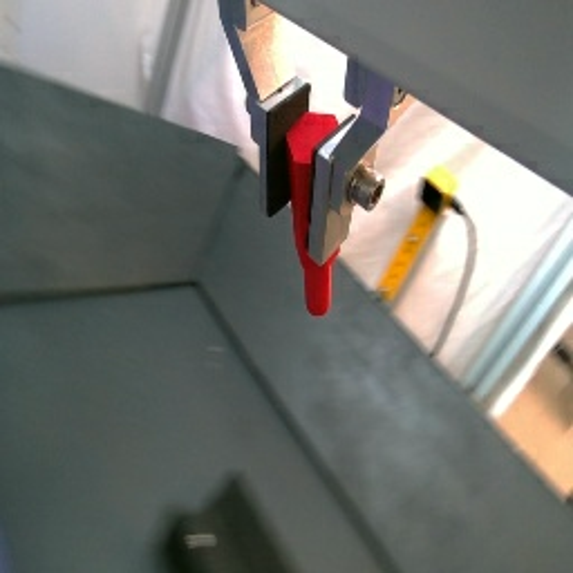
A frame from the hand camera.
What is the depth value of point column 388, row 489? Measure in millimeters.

Roughly 455 millimeters from the viewpoint.

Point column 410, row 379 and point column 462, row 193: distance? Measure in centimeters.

The distance is about 25.6 centimeters.

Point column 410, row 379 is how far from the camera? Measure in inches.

Roughly 20.0 inches.

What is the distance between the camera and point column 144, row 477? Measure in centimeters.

The camera is 34.9 centimeters from point column 144, row 477.

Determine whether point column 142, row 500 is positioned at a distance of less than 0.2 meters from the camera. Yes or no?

no

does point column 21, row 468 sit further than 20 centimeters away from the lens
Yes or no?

yes

